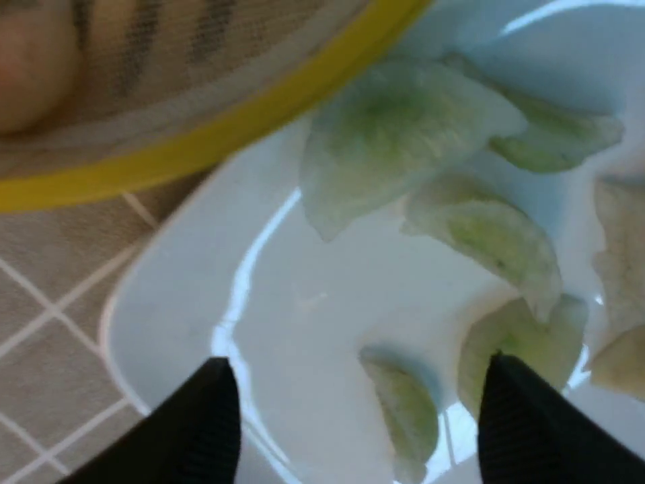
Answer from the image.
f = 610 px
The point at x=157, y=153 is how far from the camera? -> Relative to the camera, the point at x=157, y=153 sits at a depth of 0.108 m.
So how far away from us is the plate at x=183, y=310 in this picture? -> From the look of it, the plate at x=183, y=310 is 0.187 m from the camera.
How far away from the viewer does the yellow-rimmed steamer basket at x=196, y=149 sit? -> Looking through the camera, the yellow-rimmed steamer basket at x=196, y=149 is about 0.108 m away.
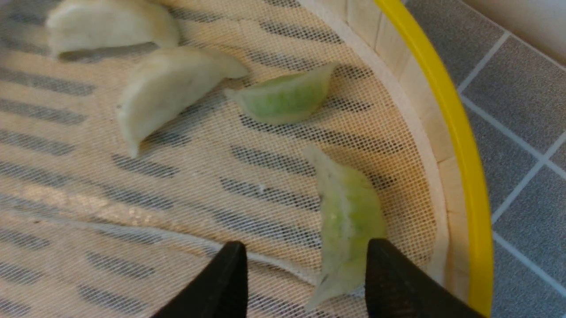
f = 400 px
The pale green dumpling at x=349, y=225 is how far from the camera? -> Relative to the camera, the pale green dumpling at x=349, y=225 sits at a depth of 0.145 m.
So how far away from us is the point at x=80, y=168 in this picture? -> From the look of it, the point at x=80, y=168 is 0.179 m from the camera.
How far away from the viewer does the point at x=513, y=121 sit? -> Looking through the camera, the point at x=513, y=121 is about 0.180 m away.
